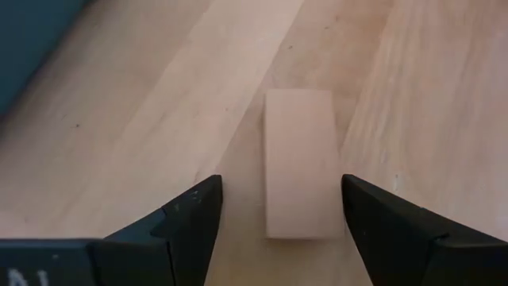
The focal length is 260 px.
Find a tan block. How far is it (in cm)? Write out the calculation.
Location: (299, 162)
Edge pixels: (303, 89), (305, 238)
Apparent size = sqrt((305 - 303)^2 + (238 - 89)^2) = 149 px
True size: about 5.9 cm
Distance from the camera = focal length * true size / apparent size = 260 * 5.9 / 149 = 10.3 cm
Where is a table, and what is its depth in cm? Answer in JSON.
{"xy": [120, 143], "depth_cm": 11.2}
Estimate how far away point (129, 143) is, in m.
0.112
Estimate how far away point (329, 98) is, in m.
0.108
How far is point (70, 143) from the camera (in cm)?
11.1
